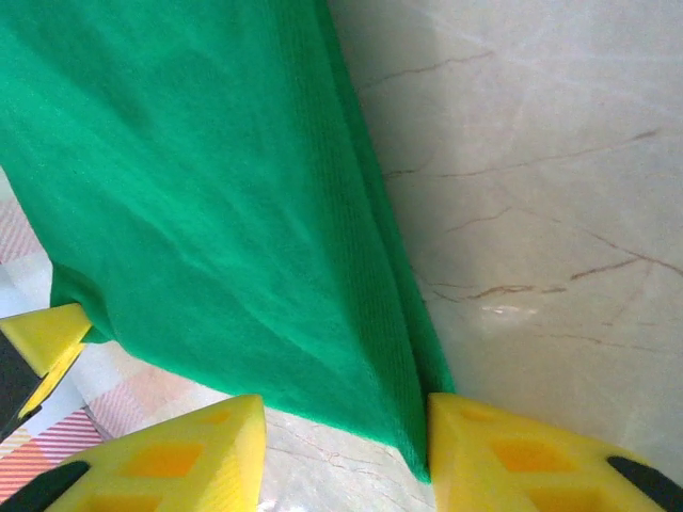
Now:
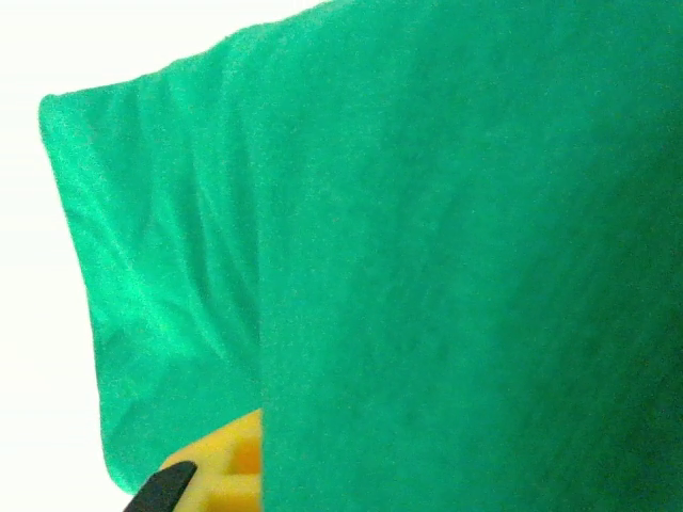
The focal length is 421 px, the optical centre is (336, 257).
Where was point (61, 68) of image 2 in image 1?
out of view
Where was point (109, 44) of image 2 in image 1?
out of view
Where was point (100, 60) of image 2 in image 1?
out of view
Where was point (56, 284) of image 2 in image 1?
out of view
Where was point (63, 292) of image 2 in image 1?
out of view
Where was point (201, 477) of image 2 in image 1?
on the gripper
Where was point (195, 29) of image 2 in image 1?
out of view
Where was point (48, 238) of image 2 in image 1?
out of view
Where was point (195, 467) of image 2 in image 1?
on the gripper
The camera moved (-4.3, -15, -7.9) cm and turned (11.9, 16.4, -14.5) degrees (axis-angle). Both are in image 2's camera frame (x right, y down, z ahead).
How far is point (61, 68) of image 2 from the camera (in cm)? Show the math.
In image 1: out of view, so can't triangulate
Depth ≈ 23.0 cm
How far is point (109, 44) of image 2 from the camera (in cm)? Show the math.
In image 1: out of view, so can't triangulate
Depth ≈ 20.7 cm
